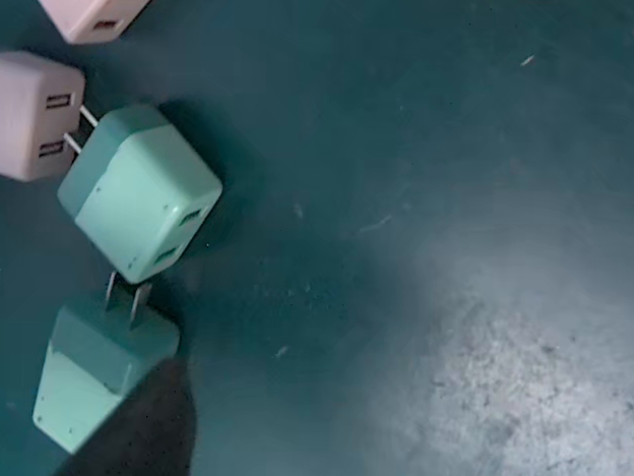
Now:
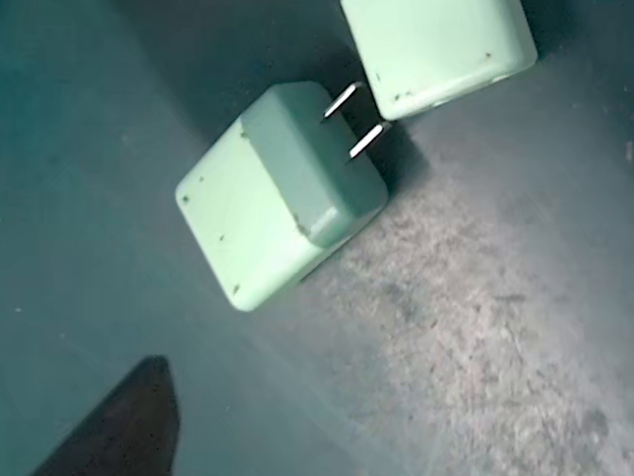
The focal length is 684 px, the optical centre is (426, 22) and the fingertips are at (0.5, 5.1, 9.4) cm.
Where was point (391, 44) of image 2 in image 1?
[114, 233]
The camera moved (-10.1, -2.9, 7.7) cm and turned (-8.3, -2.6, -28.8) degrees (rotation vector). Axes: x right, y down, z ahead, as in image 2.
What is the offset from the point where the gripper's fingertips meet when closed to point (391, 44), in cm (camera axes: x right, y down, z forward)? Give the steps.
Match in image 1: (114, 233)
Lens distortion: small
Corrected for the turn = (114, 233) rotated by (8.3, 2.6, 28.8) degrees = (118, -31)
Shift in x = 118 − 391 = -273 px
Pixels from centre = 118 − 426 = -308 px
Depth = (focal length × move right − pixels from centre × move ahead) ÷ shift = (684 × (-10.1) − (-308) × 7.7) ÷ (-273) = (-6908.4 − (-2371.6)) ÷ (-273) = -4536.8 ÷ (-273) = 16.6 cm
Right of the camera = (x − centre x) × depth ÷ focal length = (391 − 426) × 16.6 ÷ 684 = -0.8 cm
Down from the camera = (y − centre y) × depth ÷ focal length = (44 − 22) × 16.6 ÷ 684 = 0.5 cm
From the fingertips = (right, down, depth) − fingertips = (-0.8, 0.5, 16.6) − (0.5, 5.1, 9.4) = (-1.3, -4.6, 7.2) cm
Between the fingers? no
